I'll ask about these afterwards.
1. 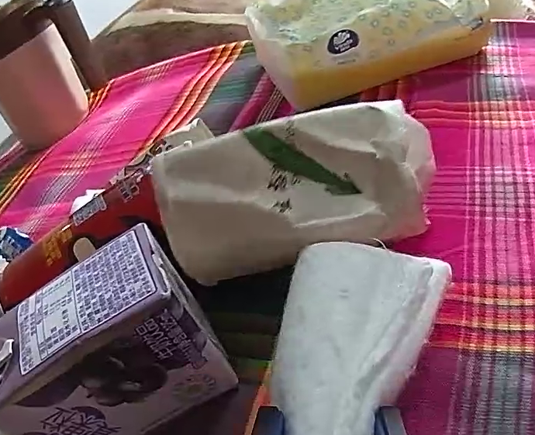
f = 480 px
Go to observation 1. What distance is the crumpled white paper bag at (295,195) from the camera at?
0.148 metres
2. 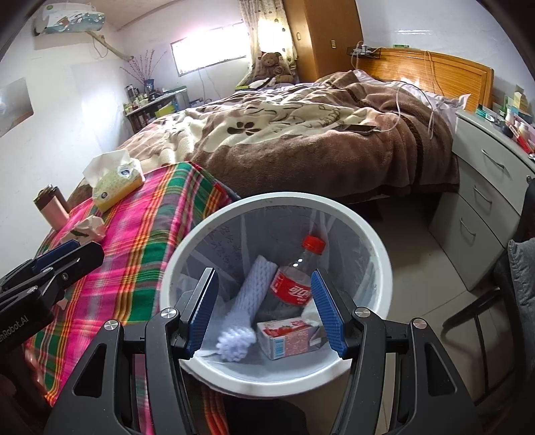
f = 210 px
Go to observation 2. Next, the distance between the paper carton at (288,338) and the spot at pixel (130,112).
2.695 metres
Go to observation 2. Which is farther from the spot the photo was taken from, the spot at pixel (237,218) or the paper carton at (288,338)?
the spot at pixel (237,218)
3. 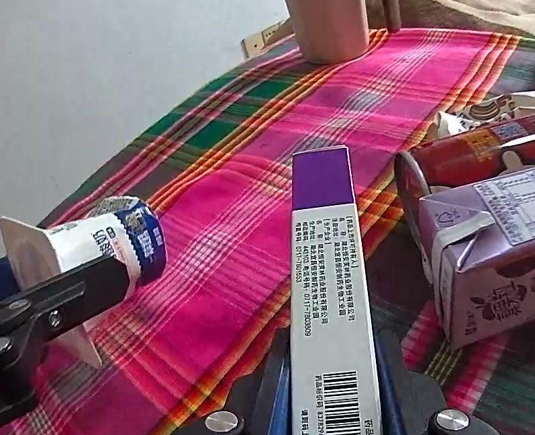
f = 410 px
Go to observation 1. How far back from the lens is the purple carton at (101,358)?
0.121 metres
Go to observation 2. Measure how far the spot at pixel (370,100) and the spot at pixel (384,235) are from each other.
0.652 metres
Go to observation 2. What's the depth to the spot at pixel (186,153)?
0.630 metres
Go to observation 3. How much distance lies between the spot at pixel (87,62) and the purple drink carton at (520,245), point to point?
1.200 metres
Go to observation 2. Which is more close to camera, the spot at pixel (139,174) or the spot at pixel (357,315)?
the spot at pixel (357,315)
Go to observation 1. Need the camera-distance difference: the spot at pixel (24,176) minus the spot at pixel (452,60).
0.088 metres
